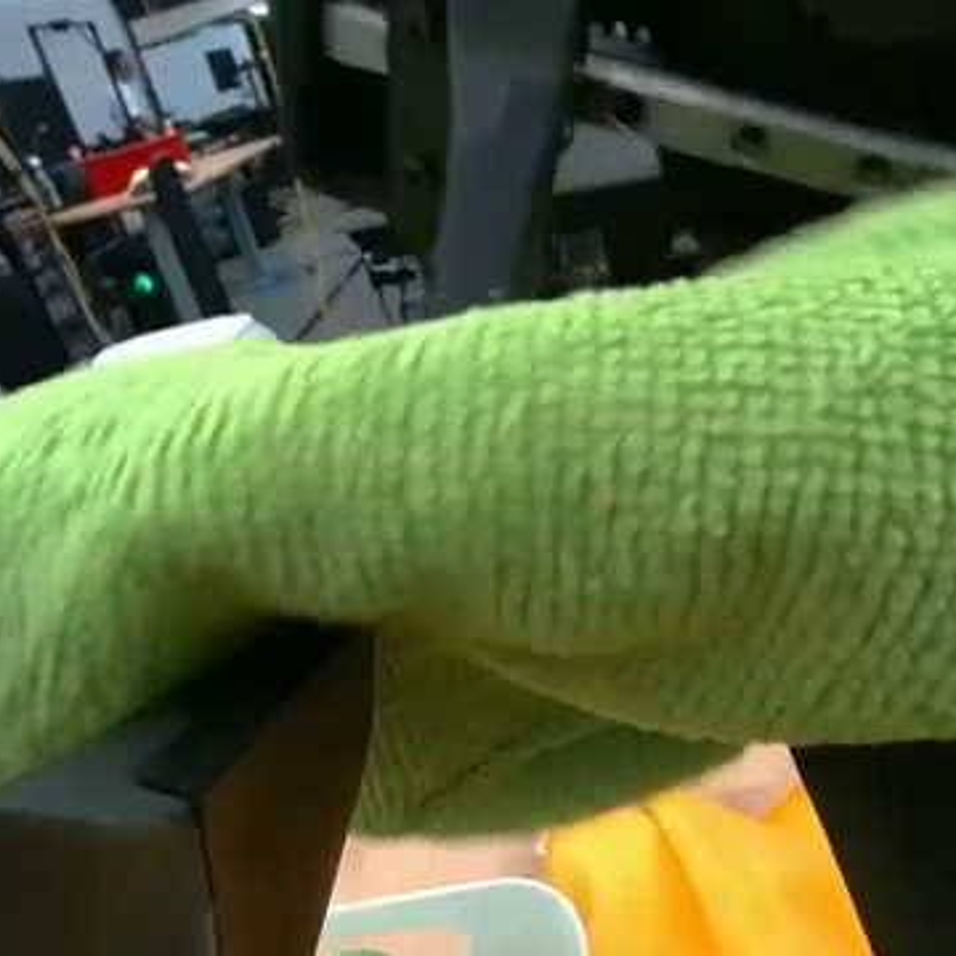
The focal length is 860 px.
If the photo were mistakenly rotated 180 degrees and then flipped left-to-right, which side of centre would the orange microfiber towel @ (x=697, y=880) be on, left or right? right
Would the part of the green towel @ (x=880, y=489) survive a crop that discards the left half of the image? yes
